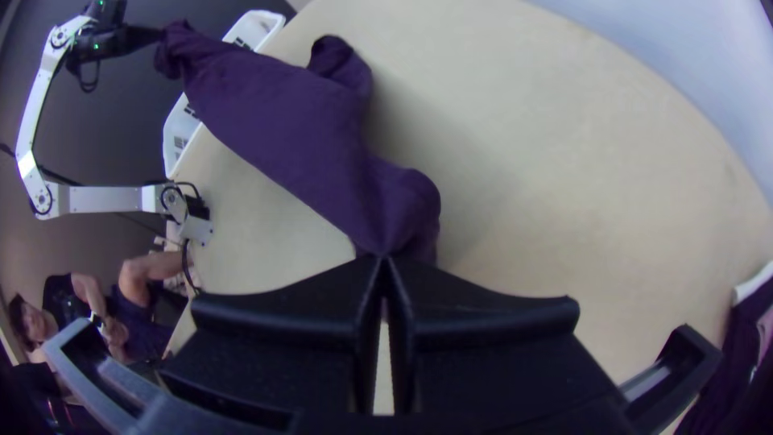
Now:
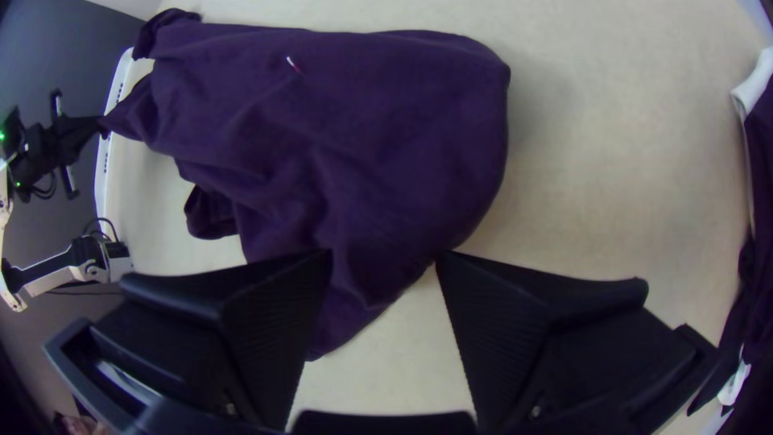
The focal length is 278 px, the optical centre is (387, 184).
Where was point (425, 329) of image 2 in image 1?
hidden
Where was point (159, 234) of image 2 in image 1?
[291, 232]
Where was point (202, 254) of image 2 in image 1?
hidden
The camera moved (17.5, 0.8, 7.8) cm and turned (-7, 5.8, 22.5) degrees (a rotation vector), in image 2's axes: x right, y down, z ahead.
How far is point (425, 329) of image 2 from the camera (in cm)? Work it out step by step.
In image 1: hidden, so can't triangulate
Estimated depth ≈ 15.1 cm
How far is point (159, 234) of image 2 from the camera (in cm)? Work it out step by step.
In image 1: (291, 232)
Lens distortion: too large to triangulate
Estimated depth ≈ 28.4 cm
